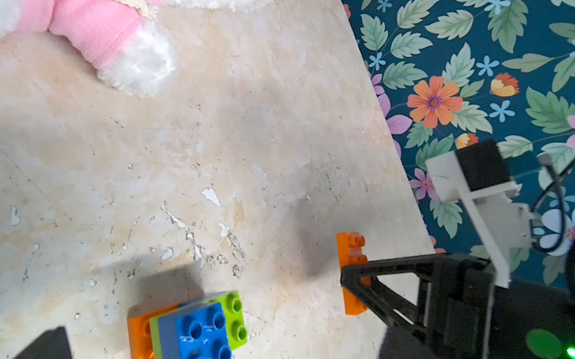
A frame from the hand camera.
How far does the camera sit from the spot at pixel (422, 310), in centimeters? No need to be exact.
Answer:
~25 cm.
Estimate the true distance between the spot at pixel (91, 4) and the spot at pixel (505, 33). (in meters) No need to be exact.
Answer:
~0.66 m.
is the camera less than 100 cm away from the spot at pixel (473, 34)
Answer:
Yes.
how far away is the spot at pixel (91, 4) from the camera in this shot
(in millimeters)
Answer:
~179 mm.
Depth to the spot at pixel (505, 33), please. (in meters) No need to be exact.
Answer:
~0.62 m.
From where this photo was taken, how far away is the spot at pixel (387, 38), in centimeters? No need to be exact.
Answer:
~72 cm.
